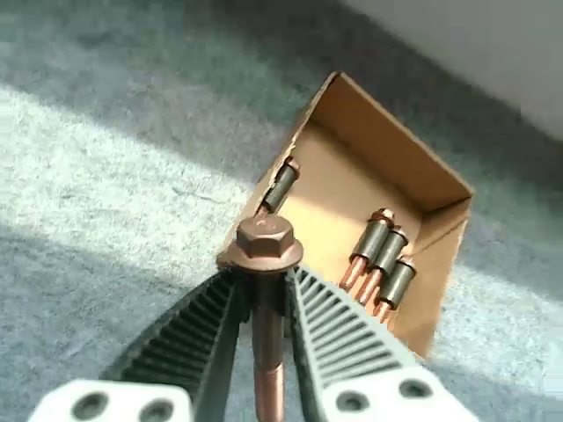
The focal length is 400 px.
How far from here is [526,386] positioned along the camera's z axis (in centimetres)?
36.5

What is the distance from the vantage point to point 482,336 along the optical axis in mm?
358

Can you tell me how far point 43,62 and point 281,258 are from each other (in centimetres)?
23.8

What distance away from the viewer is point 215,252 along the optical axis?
0.892ft

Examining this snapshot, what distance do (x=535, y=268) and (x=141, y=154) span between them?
0.405 m

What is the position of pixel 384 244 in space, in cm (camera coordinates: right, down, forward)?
(8.6, 2.8, 32.9)

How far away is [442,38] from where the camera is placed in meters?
0.400

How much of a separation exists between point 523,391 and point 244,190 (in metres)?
0.315

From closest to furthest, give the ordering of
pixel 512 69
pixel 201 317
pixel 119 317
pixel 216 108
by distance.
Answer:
pixel 201 317
pixel 119 317
pixel 216 108
pixel 512 69

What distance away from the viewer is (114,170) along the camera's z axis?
258 mm

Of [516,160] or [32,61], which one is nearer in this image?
[32,61]

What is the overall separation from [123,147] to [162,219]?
2.15 inches

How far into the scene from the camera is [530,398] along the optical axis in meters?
0.363

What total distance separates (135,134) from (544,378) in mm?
426

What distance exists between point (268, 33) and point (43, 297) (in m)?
0.267

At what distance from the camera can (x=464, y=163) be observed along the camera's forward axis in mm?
417

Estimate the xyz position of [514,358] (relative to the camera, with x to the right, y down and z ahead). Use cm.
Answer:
(21.6, 13.6, 36.8)

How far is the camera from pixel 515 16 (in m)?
0.364

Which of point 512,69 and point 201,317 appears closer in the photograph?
point 201,317

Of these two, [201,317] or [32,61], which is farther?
[32,61]

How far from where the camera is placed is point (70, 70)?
0.862 ft

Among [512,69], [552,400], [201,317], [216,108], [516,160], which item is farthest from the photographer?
[516,160]

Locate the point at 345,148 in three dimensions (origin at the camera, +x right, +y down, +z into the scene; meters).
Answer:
(0.054, -0.053, 0.335)
